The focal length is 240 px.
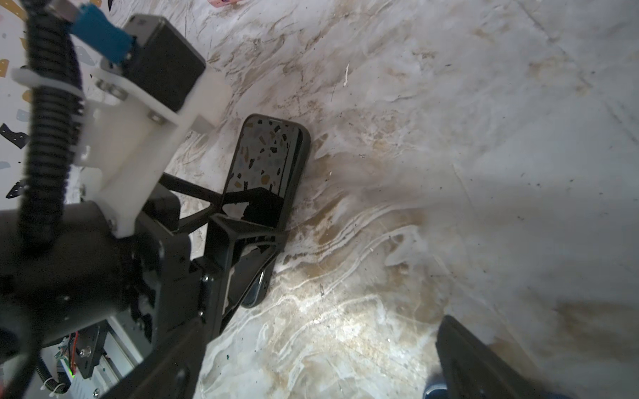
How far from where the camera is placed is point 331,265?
176mm

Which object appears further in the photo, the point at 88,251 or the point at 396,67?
the point at 396,67

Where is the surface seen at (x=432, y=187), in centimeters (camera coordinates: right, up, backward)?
(7.1, 0.7, -14.9)

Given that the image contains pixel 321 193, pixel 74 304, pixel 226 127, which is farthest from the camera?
pixel 226 127

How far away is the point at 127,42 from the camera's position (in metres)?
0.103

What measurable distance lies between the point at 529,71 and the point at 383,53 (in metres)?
0.091

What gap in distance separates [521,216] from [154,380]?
0.168 m

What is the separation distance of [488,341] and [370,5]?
230 mm

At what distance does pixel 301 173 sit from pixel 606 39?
0.619 ft

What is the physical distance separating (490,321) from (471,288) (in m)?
0.017

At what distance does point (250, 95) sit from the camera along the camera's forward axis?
0.245 meters

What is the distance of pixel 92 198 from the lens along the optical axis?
0.402 ft

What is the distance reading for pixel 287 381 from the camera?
183 mm

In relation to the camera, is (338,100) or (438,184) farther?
(338,100)

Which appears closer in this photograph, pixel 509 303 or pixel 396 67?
pixel 509 303

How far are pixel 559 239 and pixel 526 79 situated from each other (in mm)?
83

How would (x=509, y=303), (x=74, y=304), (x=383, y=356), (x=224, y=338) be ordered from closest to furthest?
(x=74, y=304), (x=509, y=303), (x=383, y=356), (x=224, y=338)

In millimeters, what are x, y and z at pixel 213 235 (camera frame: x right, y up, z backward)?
(-57, -18, -130)

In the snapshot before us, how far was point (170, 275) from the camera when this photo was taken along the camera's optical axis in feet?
0.364

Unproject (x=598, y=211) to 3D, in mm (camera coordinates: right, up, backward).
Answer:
(132, -5, -111)

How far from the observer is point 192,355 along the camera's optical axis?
0.087 metres

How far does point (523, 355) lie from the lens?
119mm

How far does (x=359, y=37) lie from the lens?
0.189 meters
